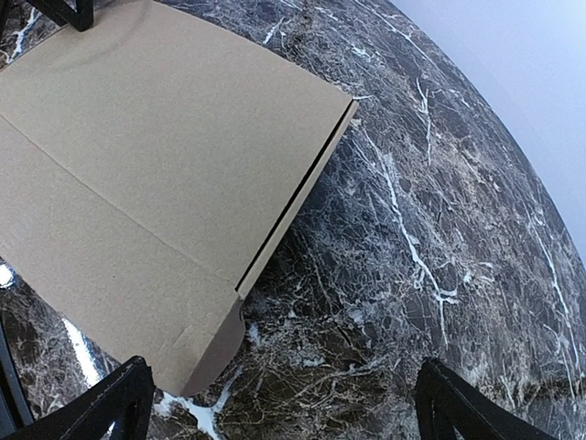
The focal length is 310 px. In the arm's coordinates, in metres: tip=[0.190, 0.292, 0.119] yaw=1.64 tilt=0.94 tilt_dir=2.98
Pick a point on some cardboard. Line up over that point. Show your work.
Cardboard: at (166, 146)
Where the gripper would land: (237, 371)
Gap right in the image ≈ -0.058 m
Gap up in the image ≈ 0.121 m
Image right, in the arm's axes = (cos(yaw), sin(yaw)) = (cos(1.64), sin(1.64)) = (-0.069, 0.998)
Image up, in the arm's axes = (-sin(yaw), cos(yaw)) = (-0.998, -0.069)
Move = gap right × image right + gap up × image up = -0.058 × (-0.069, 0.998) + 0.121 × (-0.998, -0.069) = (-0.117, -0.066) m
Goal = tip + move = (0.190, 0.292) + (-0.117, -0.066) = (0.073, 0.226) m
Distance to move = √((-0.117)² + (-0.066)²) = 0.134 m
Lined up already (within 0.02 m)? 0.134 ≥ 0.02, so no
